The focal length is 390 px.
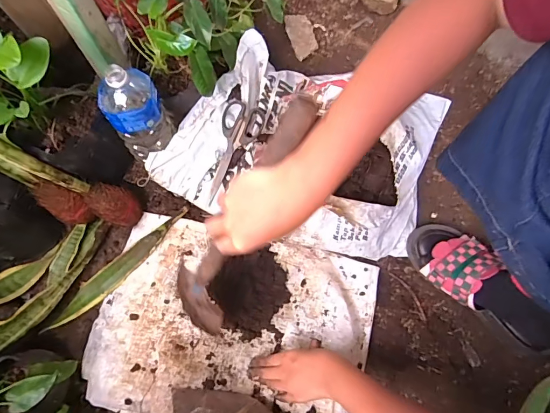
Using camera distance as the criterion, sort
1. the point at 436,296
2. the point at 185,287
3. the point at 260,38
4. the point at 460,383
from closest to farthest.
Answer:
the point at 185,287, the point at 460,383, the point at 436,296, the point at 260,38

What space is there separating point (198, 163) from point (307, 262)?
0.262 m

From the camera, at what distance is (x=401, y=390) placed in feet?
2.021

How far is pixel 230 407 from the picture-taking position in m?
0.580

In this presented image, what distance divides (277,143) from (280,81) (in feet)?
1.475

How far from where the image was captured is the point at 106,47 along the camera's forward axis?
24.63 inches

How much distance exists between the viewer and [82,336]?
666mm

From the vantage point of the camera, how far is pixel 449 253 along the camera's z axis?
64.9 centimetres

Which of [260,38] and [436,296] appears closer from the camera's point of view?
[436,296]

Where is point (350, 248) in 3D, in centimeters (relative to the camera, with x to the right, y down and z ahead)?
(13.2, 7.2, 67.0)

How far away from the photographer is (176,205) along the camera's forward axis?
717mm

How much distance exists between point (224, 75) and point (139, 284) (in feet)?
1.395

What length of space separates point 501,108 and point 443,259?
307 mm

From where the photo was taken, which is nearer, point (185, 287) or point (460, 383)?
point (185, 287)

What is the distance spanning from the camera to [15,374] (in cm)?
57.1

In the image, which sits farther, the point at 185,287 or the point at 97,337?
the point at 97,337

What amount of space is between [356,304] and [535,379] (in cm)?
30.7

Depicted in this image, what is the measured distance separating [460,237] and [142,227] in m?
0.567

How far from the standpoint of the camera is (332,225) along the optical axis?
25.75 inches

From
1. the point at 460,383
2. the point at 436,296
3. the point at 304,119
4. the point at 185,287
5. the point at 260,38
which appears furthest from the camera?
the point at 260,38

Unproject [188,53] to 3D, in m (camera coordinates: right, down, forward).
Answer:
(-0.136, -0.242, 0.613)

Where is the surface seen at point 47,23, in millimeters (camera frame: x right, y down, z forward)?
(-410, -330, 703)

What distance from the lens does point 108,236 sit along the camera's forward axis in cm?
70.8
